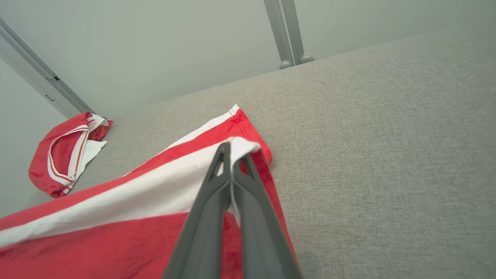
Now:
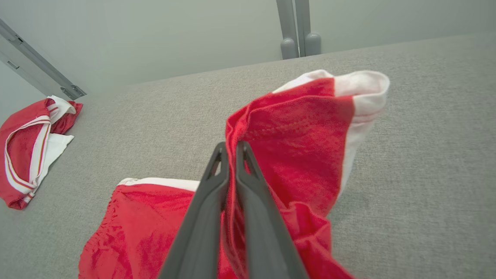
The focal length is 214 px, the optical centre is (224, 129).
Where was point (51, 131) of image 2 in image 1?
[88, 137]
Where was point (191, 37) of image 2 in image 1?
[203, 66]
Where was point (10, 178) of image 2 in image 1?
[52, 174]
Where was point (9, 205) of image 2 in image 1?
[51, 194]
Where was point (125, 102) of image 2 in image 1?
[151, 113]
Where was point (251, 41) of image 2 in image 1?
[254, 66]
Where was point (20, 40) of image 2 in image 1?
[56, 78]
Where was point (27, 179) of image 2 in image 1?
[66, 175]
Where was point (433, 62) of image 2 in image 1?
[394, 50]
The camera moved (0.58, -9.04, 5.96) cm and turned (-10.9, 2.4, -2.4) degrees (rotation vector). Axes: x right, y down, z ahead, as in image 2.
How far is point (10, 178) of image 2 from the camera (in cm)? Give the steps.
In image 1: (52, 174)
Lens distortion: too large to triangulate
Depth by eye ≈ 36.2 cm
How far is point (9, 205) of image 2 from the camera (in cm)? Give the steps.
In image 1: (51, 194)
Lens distortion: too large to triangulate
Depth by eye ≈ 33.1 cm
